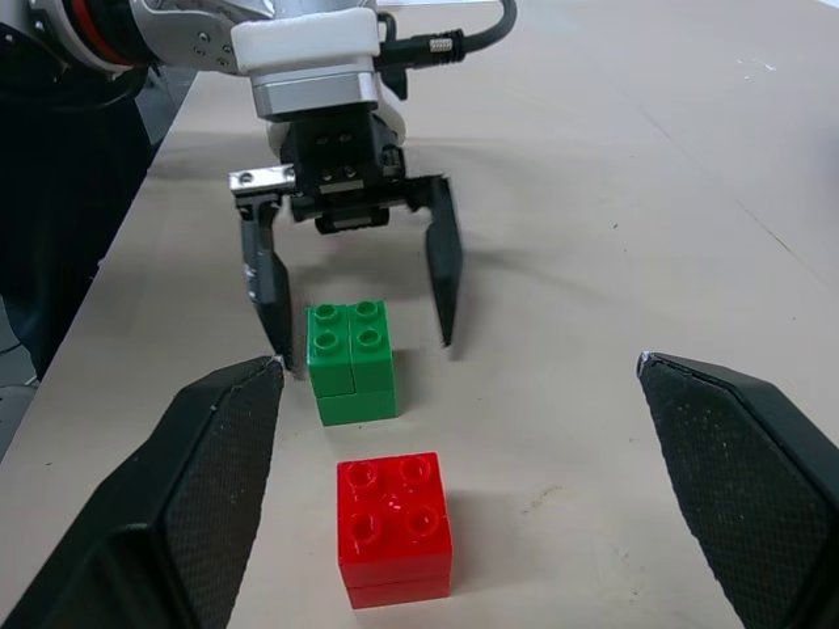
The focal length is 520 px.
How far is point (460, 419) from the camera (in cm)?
20.5
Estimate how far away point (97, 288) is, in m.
0.268
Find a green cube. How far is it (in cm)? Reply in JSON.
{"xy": [350, 361], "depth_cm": 18.3}
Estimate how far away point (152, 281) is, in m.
0.270
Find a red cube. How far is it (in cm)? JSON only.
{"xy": [395, 528], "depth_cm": 13.8}
